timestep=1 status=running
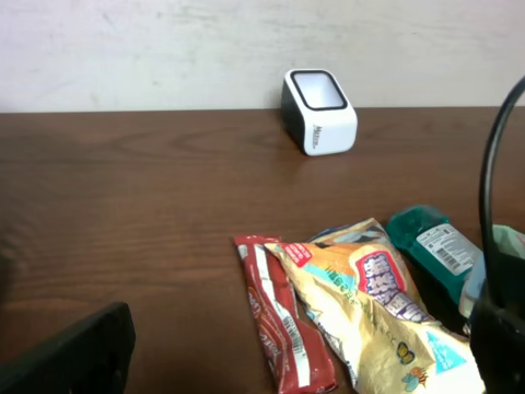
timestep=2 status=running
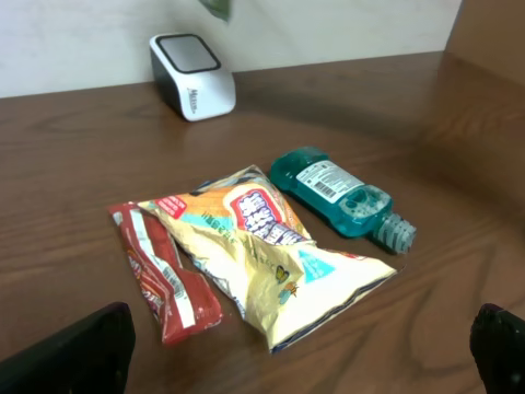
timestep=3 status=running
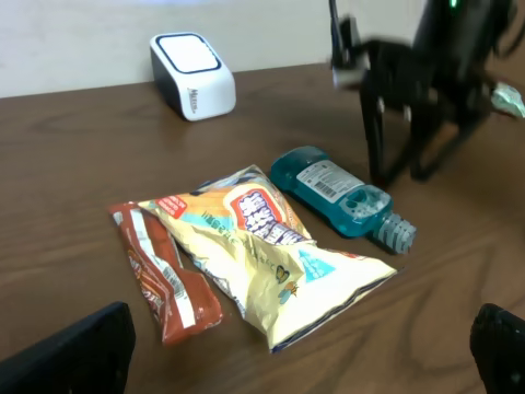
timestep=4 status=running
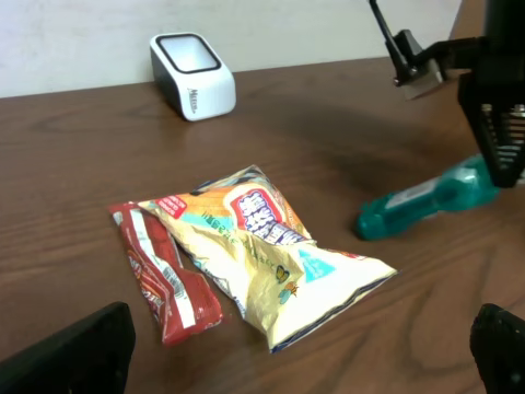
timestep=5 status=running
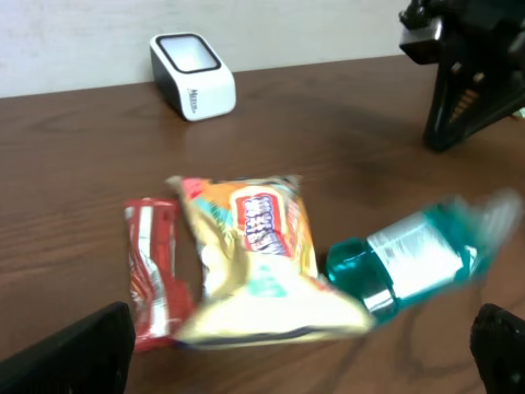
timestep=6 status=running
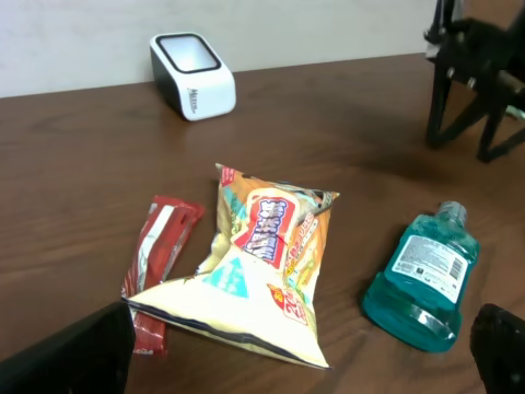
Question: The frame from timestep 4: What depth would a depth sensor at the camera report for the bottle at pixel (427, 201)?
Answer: Maybe 30.8 cm.

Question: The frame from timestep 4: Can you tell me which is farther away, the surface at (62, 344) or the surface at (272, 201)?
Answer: Probably the surface at (272, 201).

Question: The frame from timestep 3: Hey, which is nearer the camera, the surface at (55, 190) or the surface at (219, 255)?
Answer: The surface at (219, 255) is closer.

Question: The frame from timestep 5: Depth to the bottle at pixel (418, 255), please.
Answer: 26.9 cm.

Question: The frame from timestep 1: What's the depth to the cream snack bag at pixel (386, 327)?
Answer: 26.1 cm, roughly.

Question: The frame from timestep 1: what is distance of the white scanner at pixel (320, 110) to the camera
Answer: It's roughly 50.6 cm from the lens.

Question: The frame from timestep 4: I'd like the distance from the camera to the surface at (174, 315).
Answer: Around 25.8 cm.

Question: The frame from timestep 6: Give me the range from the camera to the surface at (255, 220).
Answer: It's 29.8 cm away.

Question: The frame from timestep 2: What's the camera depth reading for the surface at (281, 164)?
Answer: Its depth is about 40.8 cm.

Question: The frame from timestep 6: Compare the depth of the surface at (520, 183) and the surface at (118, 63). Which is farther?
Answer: The surface at (118, 63), I'd say.

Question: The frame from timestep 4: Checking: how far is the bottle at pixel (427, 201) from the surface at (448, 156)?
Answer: About 26.1 cm apart.

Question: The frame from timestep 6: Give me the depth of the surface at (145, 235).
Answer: Roughly 33.0 cm.

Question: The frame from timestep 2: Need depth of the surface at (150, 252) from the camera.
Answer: Roughly 30.5 cm.

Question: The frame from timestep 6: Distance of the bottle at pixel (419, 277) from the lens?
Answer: Around 26.3 cm.

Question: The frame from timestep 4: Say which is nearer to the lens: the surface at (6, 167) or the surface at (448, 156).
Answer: The closer one is the surface at (6, 167).

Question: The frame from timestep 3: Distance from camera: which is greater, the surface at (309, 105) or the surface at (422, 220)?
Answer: The surface at (309, 105) is the more distant one.

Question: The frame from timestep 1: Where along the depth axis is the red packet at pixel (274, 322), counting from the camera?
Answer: Roughly 28.3 cm.

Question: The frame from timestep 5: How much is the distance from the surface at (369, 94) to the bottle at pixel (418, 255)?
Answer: Close to 48.2 cm.

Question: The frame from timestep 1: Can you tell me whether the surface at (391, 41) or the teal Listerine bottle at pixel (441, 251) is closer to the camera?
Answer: The teal Listerine bottle at pixel (441, 251) is closer to the camera.

